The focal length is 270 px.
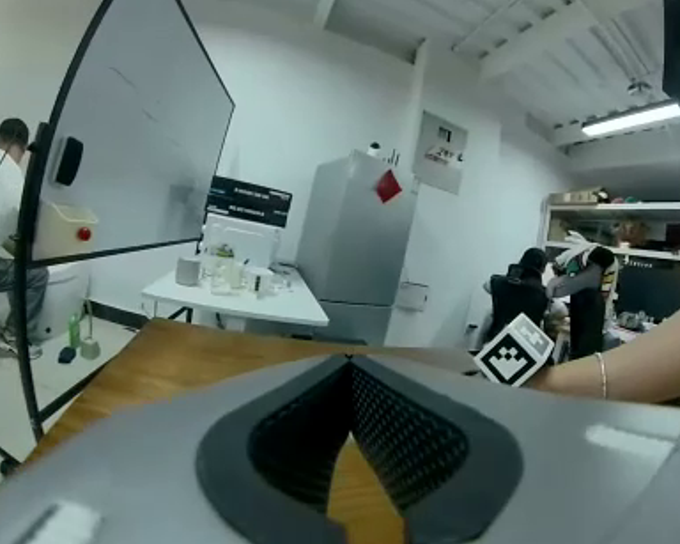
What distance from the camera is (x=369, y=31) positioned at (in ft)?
5.83

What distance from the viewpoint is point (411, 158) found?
188.2 centimetres

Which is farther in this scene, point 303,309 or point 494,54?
point 494,54

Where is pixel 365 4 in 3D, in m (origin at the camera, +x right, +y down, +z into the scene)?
(0.208, -2.108, 1.486)

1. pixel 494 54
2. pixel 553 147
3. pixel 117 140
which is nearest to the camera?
pixel 117 140

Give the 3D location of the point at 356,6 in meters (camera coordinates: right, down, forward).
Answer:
(0.137, -2.123, 1.518)

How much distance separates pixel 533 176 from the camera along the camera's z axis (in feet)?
8.26

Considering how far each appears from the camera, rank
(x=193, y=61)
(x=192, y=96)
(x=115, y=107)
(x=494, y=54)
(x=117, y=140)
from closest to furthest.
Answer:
(x=115, y=107) < (x=117, y=140) < (x=193, y=61) < (x=192, y=96) < (x=494, y=54)

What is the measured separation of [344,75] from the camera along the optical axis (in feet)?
5.92

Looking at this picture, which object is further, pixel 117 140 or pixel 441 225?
pixel 441 225

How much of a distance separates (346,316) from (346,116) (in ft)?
4.96

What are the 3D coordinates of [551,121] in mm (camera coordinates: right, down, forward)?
(2612, -1742, 2412)

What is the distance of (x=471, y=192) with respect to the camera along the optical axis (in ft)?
6.90

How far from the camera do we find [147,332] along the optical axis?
0.55 meters

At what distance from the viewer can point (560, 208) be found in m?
2.41

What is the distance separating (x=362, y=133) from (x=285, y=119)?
0.61 metres

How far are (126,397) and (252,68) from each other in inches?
85.85

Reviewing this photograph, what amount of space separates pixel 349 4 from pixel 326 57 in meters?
0.51

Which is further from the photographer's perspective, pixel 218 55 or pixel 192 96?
pixel 218 55

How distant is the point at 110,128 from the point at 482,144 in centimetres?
257.3

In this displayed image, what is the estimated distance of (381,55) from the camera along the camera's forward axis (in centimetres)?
184.6

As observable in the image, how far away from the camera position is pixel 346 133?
1.90 metres

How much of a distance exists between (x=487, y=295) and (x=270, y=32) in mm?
3079
